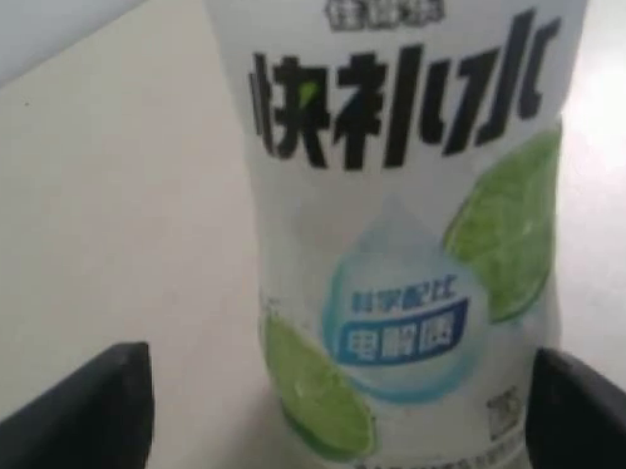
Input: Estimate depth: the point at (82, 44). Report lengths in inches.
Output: Looks like 14.9 in.
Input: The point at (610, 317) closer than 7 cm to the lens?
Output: No
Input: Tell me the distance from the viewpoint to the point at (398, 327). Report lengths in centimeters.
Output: It's 11.0 cm away.
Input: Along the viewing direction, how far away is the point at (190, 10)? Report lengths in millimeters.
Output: Somewhere near 410 mm.
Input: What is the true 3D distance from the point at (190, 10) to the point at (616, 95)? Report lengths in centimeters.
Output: Somewhere around 27.1 cm.
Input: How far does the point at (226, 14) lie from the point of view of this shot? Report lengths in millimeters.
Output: The point at (226, 14) sits about 91 mm away.
